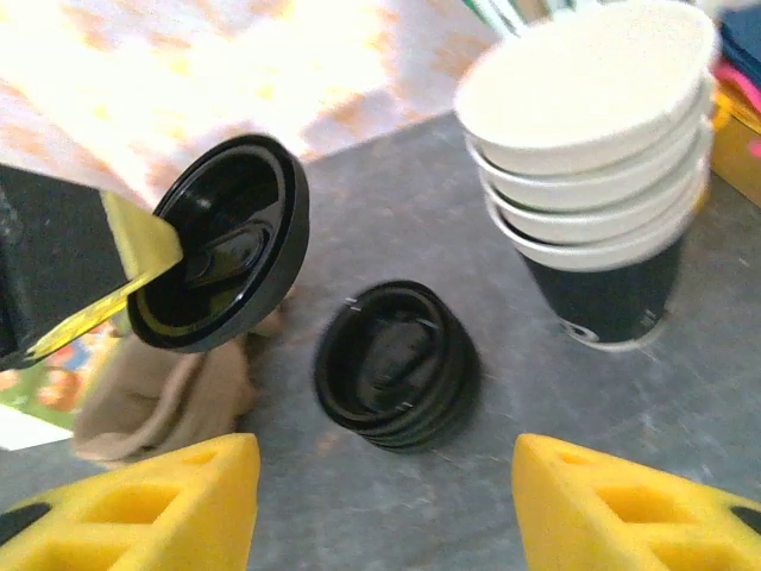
> distance left right from fingers to the black round lid seen at (236, 208)?
left: 2.7 inches
> find the forward offset of the black round lid seen at (236, 208) from the fingertips along the gripper's axis
roughly 5.3 inches
